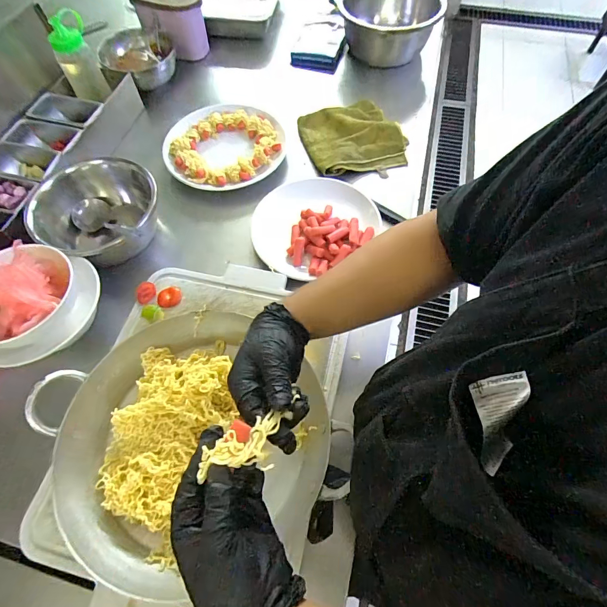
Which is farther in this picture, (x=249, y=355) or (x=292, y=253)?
(x=292, y=253)

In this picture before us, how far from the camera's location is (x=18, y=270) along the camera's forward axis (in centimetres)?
49.9

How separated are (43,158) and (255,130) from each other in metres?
0.45

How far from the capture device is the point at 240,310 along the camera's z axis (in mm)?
588

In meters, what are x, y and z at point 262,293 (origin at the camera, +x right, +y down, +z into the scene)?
(-0.068, -0.016, 0.603)

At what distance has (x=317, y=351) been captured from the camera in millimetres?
515

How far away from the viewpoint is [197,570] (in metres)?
0.26

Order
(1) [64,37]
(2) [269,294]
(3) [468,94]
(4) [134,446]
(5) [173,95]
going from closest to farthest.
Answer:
1. (4) [134,446]
2. (2) [269,294]
3. (1) [64,37]
4. (5) [173,95]
5. (3) [468,94]

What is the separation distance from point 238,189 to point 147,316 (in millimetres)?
330

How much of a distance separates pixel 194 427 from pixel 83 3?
4.859 feet

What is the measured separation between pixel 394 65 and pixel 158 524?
1.07 metres

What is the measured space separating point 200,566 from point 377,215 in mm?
601

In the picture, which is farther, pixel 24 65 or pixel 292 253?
pixel 24 65

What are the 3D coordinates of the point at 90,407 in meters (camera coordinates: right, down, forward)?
(-0.279, 0.137, 0.478)

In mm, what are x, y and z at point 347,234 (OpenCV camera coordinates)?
(80, -124, 659)

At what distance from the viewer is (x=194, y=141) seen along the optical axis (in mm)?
811

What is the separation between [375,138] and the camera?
2.574ft

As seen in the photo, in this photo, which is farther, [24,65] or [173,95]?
[173,95]

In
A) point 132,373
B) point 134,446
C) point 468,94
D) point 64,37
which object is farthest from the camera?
point 468,94

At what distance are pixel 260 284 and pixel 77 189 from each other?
40.2 centimetres

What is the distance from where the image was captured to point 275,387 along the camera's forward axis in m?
0.32

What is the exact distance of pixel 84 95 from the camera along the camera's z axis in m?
0.84

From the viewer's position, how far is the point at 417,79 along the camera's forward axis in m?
0.99
